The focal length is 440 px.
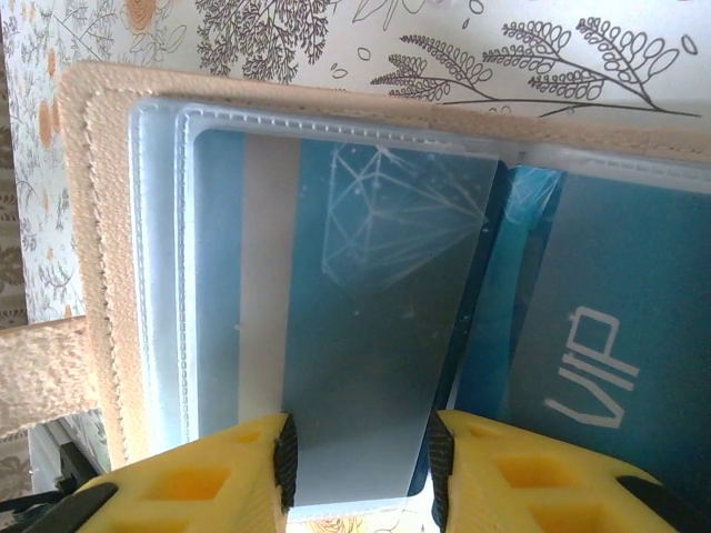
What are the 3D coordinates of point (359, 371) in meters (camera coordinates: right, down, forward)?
(0.000, 0.021, 0.087)

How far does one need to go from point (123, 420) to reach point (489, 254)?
7.5 centimetres

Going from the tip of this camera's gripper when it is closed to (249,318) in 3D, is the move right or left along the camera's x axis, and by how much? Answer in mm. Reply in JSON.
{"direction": "left", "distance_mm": 21}

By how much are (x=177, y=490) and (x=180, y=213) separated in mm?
44

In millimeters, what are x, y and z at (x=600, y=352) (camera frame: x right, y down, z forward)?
(39, 14, 69)

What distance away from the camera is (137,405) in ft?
0.260

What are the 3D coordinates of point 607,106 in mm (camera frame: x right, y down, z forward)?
(48, -31, 83)

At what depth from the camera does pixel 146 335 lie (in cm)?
7.5

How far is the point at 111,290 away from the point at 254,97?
0.130 ft

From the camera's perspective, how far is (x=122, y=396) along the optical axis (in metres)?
0.078

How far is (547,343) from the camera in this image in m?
0.075

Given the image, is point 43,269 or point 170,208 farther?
point 43,269

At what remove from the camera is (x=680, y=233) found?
6.0cm

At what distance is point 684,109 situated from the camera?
2.94 inches

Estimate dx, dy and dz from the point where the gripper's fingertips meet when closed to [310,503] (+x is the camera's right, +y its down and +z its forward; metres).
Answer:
(-0.012, 0.020, 0.007)

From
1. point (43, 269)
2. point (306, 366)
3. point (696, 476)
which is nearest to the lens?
point (696, 476)

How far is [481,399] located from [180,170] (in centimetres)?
7.0

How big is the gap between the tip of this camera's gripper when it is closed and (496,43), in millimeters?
90

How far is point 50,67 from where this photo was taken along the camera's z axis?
13.21 inches

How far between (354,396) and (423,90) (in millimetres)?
76

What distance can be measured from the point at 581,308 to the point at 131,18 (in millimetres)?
260

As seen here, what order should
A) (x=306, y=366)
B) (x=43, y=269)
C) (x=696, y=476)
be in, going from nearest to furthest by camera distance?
1. (x=696, y=476)
2. (x=306, y=366)
3. (x=43, y=269)

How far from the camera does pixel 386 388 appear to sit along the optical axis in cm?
9.0

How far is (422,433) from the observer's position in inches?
3.90

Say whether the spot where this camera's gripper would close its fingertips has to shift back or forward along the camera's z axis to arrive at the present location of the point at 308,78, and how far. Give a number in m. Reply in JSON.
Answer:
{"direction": "forward", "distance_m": 0.045}

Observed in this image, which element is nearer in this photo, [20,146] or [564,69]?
[564,69]
